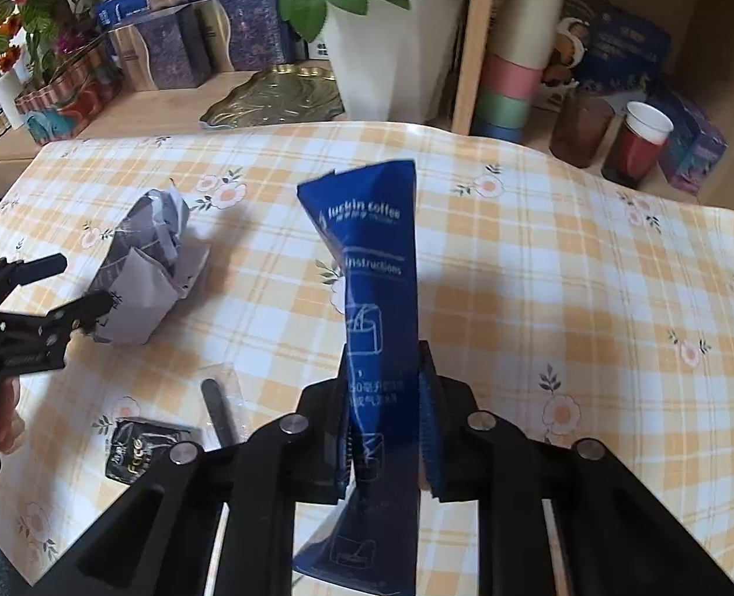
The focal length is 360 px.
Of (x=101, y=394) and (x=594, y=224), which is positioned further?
(x=594, y=224)

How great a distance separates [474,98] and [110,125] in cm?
65.3

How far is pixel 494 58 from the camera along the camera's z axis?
0.982 feet

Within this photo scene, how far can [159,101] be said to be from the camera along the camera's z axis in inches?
20.72

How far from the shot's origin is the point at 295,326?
26.3 centimetres

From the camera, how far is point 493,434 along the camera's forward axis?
0.073 m

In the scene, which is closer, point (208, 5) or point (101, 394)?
point (101, 394)

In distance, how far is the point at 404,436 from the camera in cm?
9.0

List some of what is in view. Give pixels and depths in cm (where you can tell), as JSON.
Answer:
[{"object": "black sachet", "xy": [145, 455], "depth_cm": 19.6}, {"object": "clear sleeve", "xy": [218, 414]}, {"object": "blue coffee box", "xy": [379, 274], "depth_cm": 9.5}, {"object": "gold tray", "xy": [274, 98], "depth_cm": 48.4}, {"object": "wrapper", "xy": [151, 256], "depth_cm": 23.0}]

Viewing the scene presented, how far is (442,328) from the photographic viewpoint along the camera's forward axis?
260mm

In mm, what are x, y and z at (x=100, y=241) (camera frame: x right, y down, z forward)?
(-294, -54, 311)

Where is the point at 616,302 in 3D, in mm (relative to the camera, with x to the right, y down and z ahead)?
(221, 9, 265)

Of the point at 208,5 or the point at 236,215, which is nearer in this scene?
the point at 236,215

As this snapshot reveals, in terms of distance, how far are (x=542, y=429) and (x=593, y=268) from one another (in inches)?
6.27

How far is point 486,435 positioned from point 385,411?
0.027 m

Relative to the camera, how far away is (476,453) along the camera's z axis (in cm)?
7.3

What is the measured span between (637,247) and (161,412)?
463mm

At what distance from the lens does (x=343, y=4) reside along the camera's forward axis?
208mm
